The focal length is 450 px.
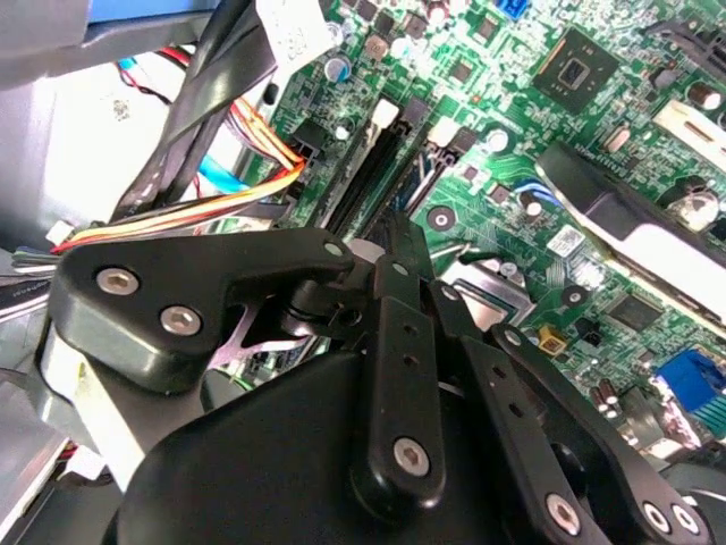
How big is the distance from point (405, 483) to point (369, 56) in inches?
5.60

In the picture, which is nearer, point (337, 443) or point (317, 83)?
point (337, 443)

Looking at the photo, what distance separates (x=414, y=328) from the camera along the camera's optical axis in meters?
0.10

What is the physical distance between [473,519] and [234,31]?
0.360 ft

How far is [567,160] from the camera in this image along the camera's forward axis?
0.13 meters

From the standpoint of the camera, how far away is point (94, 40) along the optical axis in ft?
0.24

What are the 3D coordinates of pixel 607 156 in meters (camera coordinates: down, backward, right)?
(-0.043, -0.171, 0.095)

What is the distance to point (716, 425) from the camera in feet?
0.67

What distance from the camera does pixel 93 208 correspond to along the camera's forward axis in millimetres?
217

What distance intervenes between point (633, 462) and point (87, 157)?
23.3 cm

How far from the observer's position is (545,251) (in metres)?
0.20

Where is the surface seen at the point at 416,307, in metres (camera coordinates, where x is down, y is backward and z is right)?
(0.010, -0.114, 0.014)

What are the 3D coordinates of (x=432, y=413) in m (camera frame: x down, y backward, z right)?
(0.024, -0.076, 0.012)

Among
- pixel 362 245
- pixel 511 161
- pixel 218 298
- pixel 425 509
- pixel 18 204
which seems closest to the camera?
pixel 425 509

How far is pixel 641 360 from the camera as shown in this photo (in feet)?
0.73

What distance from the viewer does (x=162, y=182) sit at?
0.14 metres

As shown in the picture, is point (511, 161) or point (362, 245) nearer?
point (362, 245)

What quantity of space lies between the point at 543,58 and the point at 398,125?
56 mm

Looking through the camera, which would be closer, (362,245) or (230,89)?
(230,89)

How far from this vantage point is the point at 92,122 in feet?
0.64

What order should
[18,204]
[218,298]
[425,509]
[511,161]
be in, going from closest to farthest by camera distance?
[425,509]
[218,298]
[511,161]
[18,204]

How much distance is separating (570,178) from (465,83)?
0.194 ft

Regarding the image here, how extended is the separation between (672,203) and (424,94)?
0.345ft
